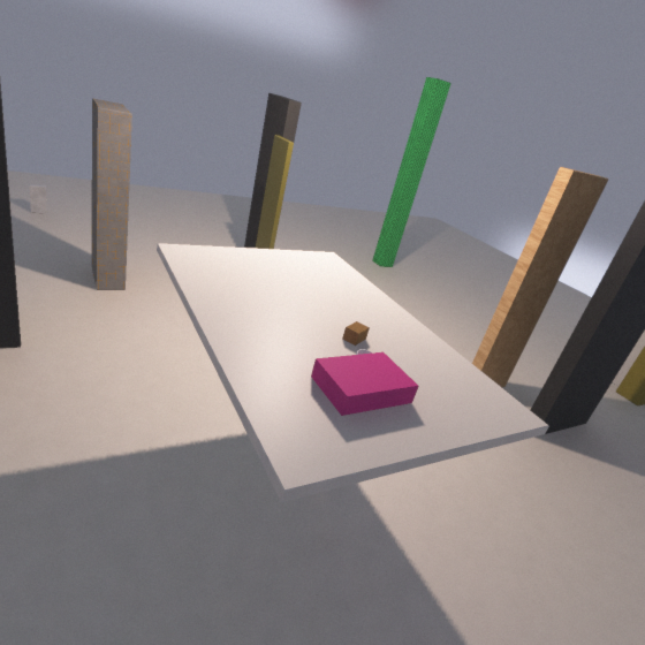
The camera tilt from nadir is 64 deg.
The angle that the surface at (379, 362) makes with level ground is 0 deg.
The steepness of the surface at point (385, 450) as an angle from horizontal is 0 deg.
